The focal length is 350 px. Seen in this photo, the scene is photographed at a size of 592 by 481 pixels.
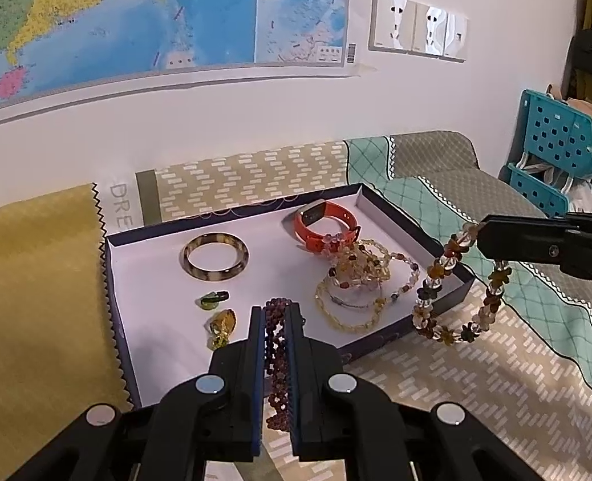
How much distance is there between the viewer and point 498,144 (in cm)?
77.0

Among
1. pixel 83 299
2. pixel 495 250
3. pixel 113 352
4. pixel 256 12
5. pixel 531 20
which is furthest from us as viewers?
pixel 531 20

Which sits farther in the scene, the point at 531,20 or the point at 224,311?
the point at 531,20

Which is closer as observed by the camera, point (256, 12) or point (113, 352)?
point (113, 352)

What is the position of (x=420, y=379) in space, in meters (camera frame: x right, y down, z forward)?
(0.097, 0.107, 0.243)

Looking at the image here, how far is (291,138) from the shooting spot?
45.9cm

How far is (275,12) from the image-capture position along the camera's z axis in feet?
1.139

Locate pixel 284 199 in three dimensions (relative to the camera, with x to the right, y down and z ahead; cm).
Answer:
(-1.2, -4.3, 37.2)

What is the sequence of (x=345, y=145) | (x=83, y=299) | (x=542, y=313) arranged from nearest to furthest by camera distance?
(x=83, y=299) < (x=542, y=313) < (x=345, y=145)

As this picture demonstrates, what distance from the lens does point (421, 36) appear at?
464 millimetres

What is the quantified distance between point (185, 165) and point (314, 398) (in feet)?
1.172

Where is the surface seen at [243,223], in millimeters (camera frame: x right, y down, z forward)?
(-54, -18, 358)

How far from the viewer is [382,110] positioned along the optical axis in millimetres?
515

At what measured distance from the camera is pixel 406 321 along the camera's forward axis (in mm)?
258

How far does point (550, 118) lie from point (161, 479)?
3.250 feet

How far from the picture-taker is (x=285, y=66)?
1.298ft

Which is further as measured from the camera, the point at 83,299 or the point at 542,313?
the point at 542,313

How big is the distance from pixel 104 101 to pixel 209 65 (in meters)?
0.123

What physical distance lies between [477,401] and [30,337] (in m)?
0.366

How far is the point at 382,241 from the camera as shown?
0.376m

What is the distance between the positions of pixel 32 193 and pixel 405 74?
1.817ft

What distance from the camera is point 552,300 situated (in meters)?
0.316

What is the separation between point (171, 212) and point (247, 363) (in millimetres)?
337
